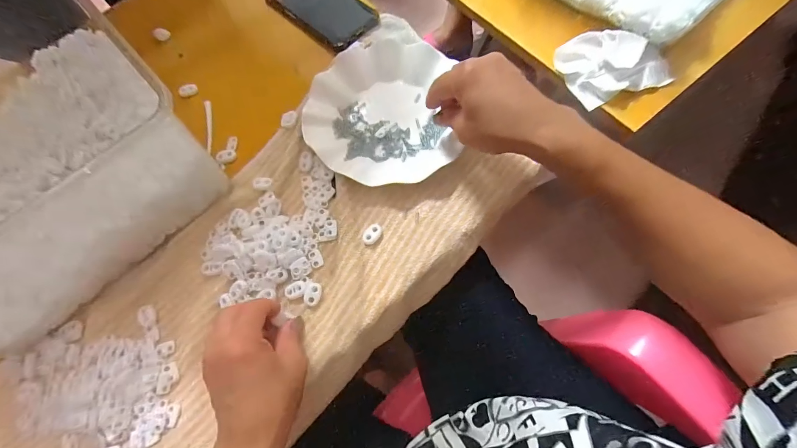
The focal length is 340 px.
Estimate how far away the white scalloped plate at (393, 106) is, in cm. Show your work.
Endpoints: (303, 139), (458, 140)
True span ~ 17.4 cm
Apparent span = sqrt((458 - 303)**2 + (140 - 139)**2) = 155 px
Depth = focal length * true span / apparent span = 340 * 17.4 / 155 = 38.2 cm
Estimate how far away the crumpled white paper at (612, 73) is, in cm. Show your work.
Endpoints: (564, 81), (659, 48)
True span ~ 11.4 cm
Apparent span = sqrt((659 - 564)**2 + (81 - 48)**2) = 101 px
Depth = focal length * true span / apparent span = 340 * 11.4 / 101 = 38.4 cm
